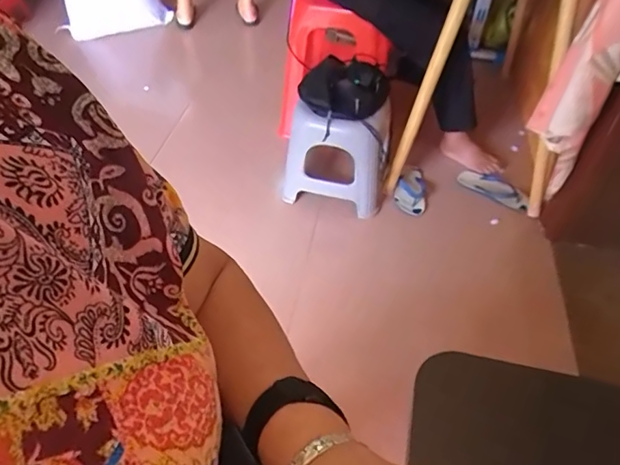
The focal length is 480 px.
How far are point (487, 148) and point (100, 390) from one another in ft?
6.596

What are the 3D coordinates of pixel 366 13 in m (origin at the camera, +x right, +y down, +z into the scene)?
(0.162, -0.634, 1.387)

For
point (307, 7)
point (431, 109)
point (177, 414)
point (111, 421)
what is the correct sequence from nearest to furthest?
point (111, 421)
point (177, 414)
point (307, 7)
point (431, 109)

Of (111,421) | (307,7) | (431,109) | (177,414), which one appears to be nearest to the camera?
(111,421)

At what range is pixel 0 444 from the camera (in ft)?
0.547

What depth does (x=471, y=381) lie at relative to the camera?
46.1 centimetres

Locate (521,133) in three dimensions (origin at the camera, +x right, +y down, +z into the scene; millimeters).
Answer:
(772, -361, 1751)

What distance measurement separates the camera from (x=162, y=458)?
0.682 feet

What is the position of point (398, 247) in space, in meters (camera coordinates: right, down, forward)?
(0.313, 0.054, 1.701)

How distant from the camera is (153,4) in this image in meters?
2.193

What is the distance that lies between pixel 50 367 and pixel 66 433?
26mm

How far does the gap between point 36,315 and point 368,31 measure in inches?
53.19

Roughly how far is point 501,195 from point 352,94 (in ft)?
2.108

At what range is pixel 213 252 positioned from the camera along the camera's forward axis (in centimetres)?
38.6

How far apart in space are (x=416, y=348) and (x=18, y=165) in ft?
5.255

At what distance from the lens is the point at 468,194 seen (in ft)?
5.297

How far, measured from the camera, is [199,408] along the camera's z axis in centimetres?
23.6

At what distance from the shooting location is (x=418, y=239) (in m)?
1.634

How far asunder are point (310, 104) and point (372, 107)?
171mm

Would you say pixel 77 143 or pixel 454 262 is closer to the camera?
pixel 77 143

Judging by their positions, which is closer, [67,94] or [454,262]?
[67,94]

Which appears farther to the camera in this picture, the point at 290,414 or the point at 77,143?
the point at 290,414

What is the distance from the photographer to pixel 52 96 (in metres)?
0.224
